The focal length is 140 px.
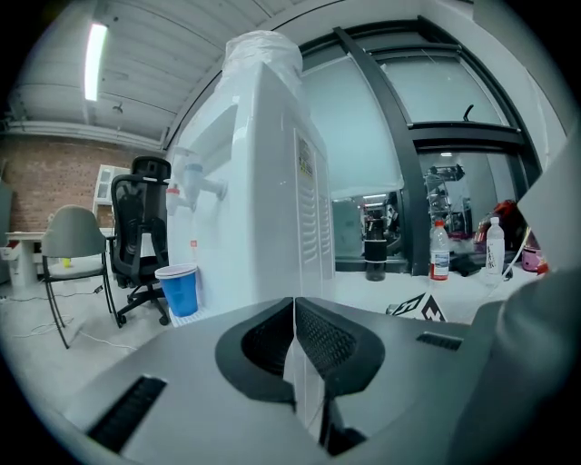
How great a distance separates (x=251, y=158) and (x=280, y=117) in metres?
0.097

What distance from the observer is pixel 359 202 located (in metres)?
0.739

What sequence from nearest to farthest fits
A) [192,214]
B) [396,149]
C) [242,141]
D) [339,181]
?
[242,141] < [192,214] < [396,149] < [339,181]

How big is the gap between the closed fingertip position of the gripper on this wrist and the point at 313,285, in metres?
0.110

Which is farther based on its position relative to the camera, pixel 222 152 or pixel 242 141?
pixel 222 152

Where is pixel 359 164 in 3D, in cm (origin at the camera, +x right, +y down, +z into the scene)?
(36.3, -36.7, 65.9)

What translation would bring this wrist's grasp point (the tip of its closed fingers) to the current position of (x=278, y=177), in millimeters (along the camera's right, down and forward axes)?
(-23, -113, 32)

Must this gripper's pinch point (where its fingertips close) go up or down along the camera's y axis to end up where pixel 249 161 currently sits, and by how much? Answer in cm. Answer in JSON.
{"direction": "up", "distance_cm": 11.5}

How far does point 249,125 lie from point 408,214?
2.303ft

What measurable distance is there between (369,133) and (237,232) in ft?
2.898

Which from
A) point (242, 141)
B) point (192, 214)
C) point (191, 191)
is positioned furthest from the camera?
point (192, 214)

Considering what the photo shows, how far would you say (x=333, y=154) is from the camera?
732mm

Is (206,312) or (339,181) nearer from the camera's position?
(206,312)

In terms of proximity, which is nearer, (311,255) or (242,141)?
(242,141)

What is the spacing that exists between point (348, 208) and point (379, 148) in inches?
15.03

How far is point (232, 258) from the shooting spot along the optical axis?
0.373 ft

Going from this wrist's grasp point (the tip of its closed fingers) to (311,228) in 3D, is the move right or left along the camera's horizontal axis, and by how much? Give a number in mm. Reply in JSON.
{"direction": "right", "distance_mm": 23}

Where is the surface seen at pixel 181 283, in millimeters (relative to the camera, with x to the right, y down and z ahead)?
(-171, 80, 170)

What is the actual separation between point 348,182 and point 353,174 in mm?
50

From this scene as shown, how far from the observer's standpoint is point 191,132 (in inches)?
7.28

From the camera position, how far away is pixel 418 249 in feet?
1.463

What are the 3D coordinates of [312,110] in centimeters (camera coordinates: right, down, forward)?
(14.7, -87.2, 78.3)

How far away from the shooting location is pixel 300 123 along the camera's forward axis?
20.0cm

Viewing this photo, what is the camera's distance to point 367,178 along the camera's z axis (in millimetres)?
642

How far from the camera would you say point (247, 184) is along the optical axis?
0.108 metres

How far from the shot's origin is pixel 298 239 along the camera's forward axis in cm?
17.6
